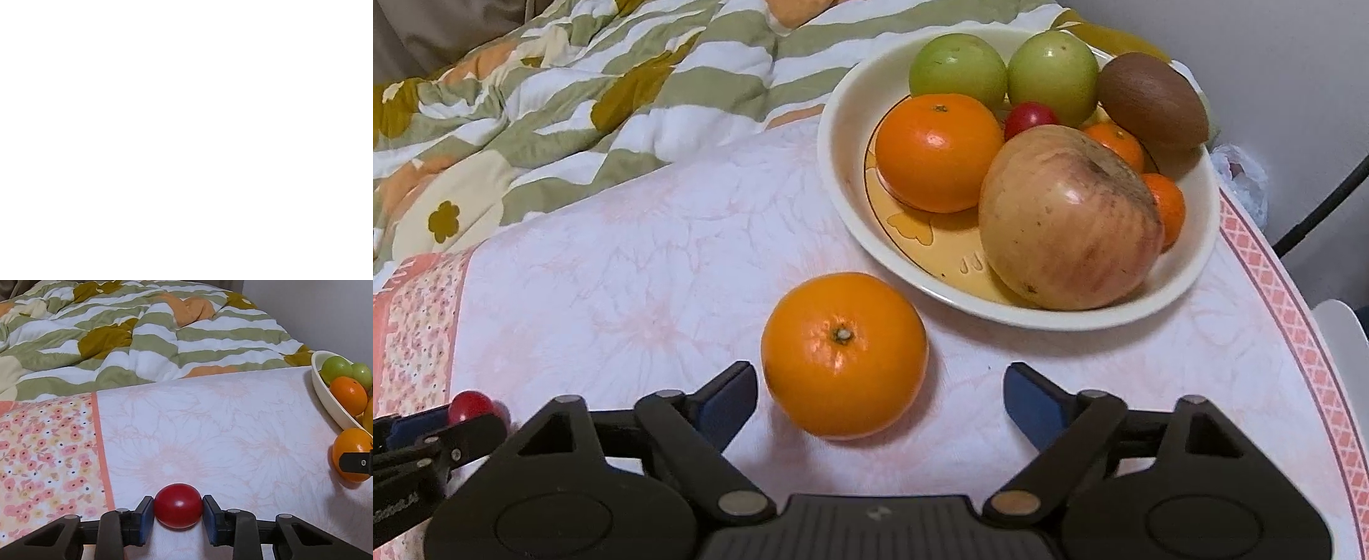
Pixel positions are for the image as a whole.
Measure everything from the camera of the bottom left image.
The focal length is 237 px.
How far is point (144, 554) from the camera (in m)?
0.15
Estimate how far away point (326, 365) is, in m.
0.29
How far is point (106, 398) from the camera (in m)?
0.22
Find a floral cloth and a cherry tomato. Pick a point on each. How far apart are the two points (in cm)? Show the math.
Floral cloth: at (211, 423), depth ≈ 22.5 cm
Cherry tomato: at (177, 506), depth ≈ 14.5 cm
Gap across the image ≈ 6.7 cm
Depth gap = 22.5 − 14.5 = 8.0 cm
Distance = √(gap across the image² + depth gap²) = √(6.7² + 8.0²) = 10.4 cm
